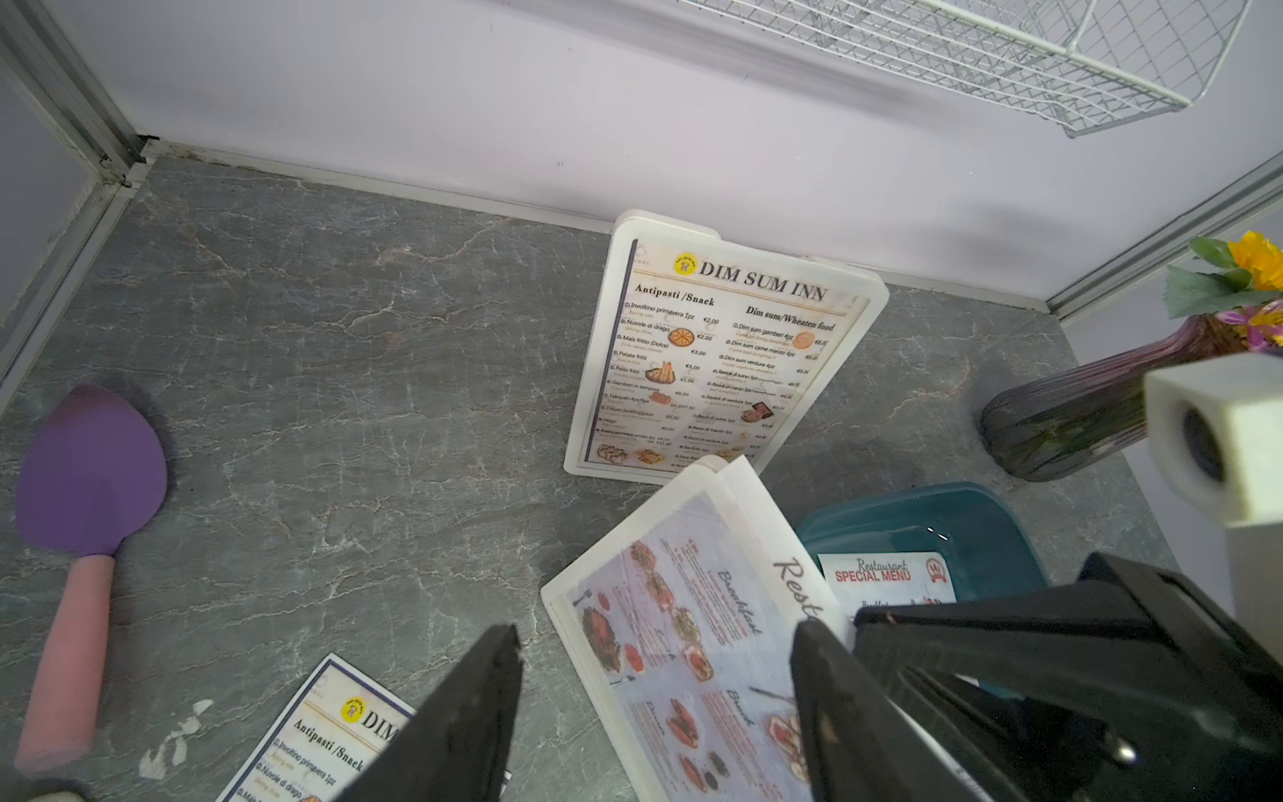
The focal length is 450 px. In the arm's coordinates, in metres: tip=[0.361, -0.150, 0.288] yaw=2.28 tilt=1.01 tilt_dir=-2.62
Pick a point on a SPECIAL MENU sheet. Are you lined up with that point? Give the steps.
SPECIAL MENU sheet: pixel (790, 547)
Spot straight below the gripper: (539, 661)
Gap right in the image ≈ 0.066 m
Gap up in the image ≈ 0.032 m
Image right, in the arm's axes = (cos(yaw), sin(yaw)) = (cos(2.28), sin(2.28)) = (-0.651, 0.759)
Image up, in the arm's axes = (-sin(yaw), cos(yaw)) = (-0.759, -0.651)
Move = gap right × image right + gap up × image up = 0.066 × (-0.651, 0.759) + 0.032 × (-0.759, -0.651) = (-0.067, 0.029) m
Goal = tip + move = (0.361, -0.150) + (-0.067, 0.029) = (0.294, -0.121) m
Length of the move = √((-0.067)² + 0.029²) = 0.073 m
Lined up (within 0.02 m)? 0.073 ≥ 0.02, so no
